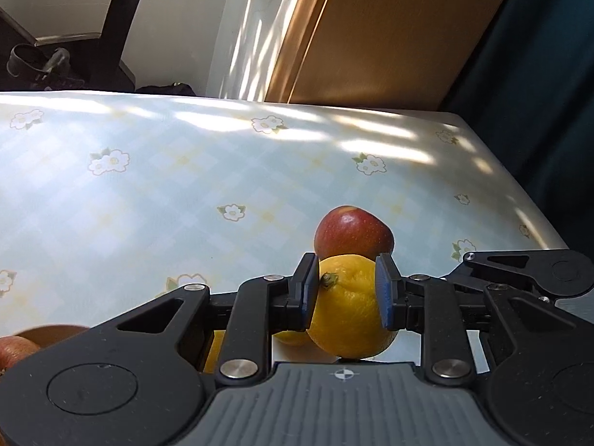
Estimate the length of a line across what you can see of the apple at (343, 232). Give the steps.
Real span ≈ 6.7 cm
Edges: (315, 232), (392, 233)
Span in pixels = sqrt((392 - 315)^2 + (233 - 232)^2) = 77 px
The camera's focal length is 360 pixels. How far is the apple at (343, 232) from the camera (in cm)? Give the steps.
Distance from the camera = focal length * real span / span in pixels = 360 * 6.7 / 77 = 31.3 cm
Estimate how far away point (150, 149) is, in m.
0.342
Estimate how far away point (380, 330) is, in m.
0.156
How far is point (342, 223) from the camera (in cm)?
30.6
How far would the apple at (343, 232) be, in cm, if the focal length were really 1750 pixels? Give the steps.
Distance from the camera = focal length * real span / span in pixels = 1750 * 6.7 / 77 = 152.3 cm
